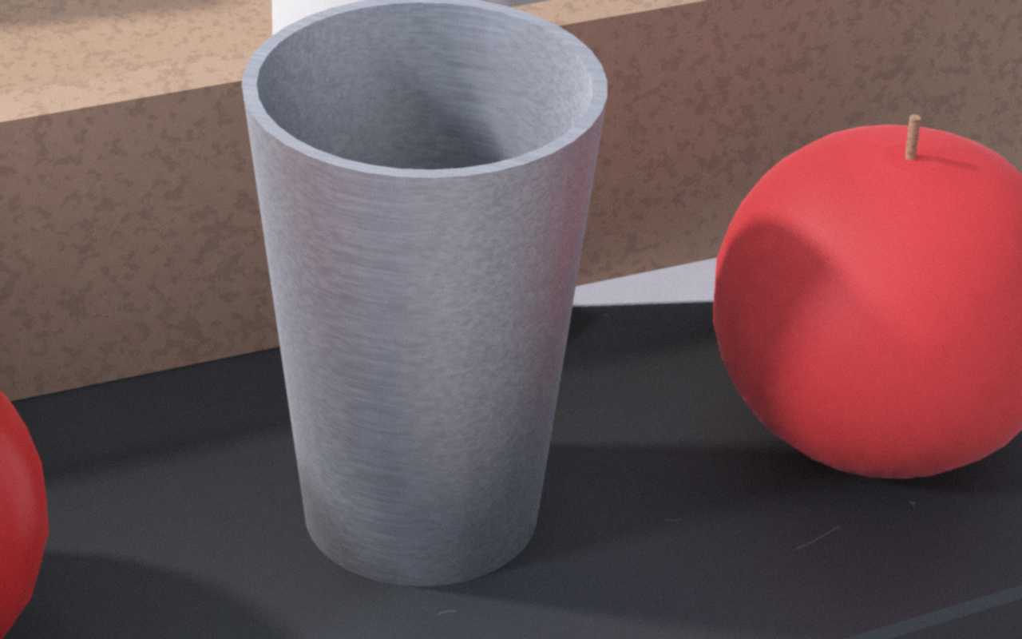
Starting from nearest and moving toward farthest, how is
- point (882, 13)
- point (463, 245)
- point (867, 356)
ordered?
point (463, 245)
point (867, 356)
point (882, 13)

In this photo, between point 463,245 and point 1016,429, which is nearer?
point 463,245

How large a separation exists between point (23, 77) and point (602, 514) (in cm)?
24.1

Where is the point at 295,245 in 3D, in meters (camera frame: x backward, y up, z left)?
(-0.605, 0.015, 0.043)

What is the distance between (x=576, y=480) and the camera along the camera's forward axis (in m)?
0.68

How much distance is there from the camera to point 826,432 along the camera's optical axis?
658 mm

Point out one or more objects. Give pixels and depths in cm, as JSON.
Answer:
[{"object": "cup", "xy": [423, 268], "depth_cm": 59.5}]

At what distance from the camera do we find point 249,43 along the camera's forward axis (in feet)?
2.76

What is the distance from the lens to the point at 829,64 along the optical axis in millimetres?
742

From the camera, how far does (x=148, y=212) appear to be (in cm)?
69.0

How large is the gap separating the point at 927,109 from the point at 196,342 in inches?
7.70

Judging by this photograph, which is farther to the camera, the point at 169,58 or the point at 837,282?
the point at 169,58

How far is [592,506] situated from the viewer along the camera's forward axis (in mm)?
677

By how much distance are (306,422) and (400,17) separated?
0.290 feet

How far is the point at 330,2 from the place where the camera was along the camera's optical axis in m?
0.74

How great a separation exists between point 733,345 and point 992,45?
13.8cm

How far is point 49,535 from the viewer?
0.66 metres

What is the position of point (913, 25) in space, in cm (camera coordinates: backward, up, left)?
(-74.6, 7.3, -10.0)
